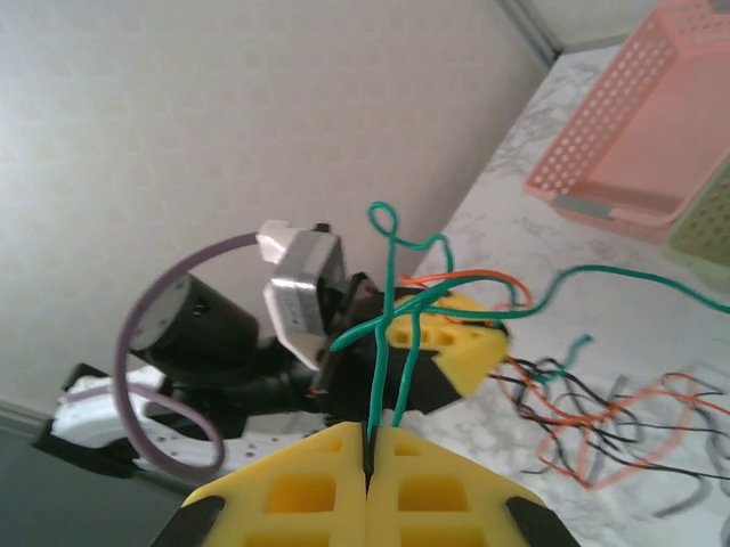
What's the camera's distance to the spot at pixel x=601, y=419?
The depth is 445 millimetres.
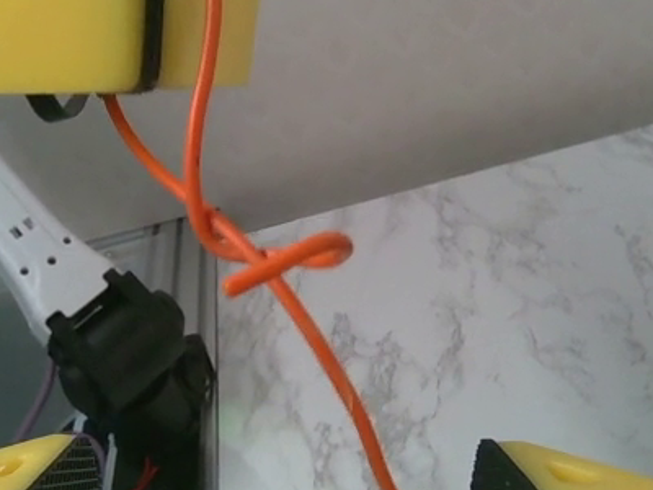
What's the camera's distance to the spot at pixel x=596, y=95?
The depth is 748 millimetres.
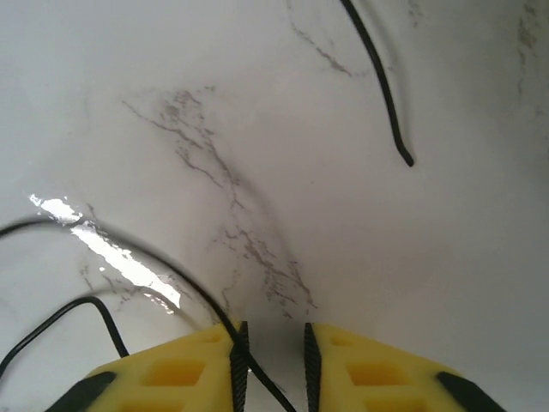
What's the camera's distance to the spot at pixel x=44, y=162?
The depth is 87 millimetres.
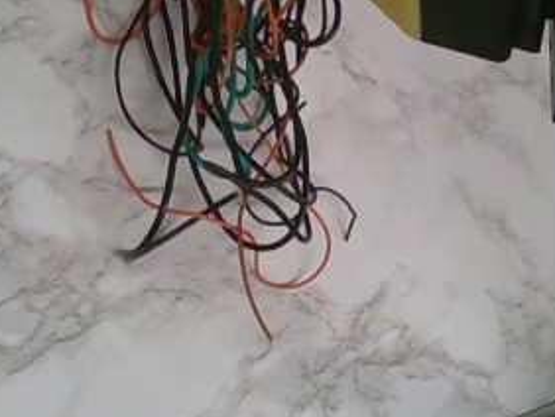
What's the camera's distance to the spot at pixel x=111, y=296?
The depth is 303 millimetres.
